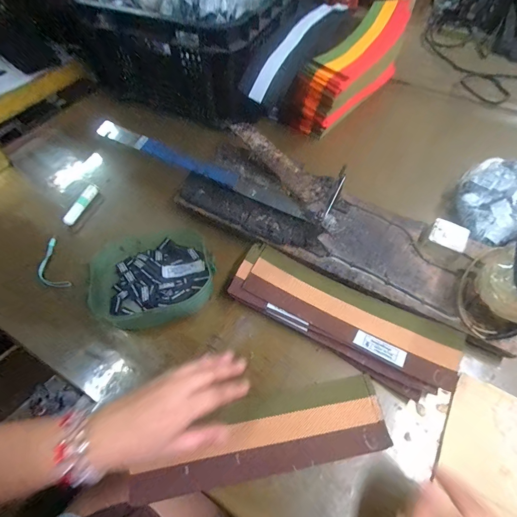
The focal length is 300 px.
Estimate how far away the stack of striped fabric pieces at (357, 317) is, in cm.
39.1
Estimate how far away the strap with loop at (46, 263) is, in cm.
46.3
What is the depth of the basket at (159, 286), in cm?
42.9
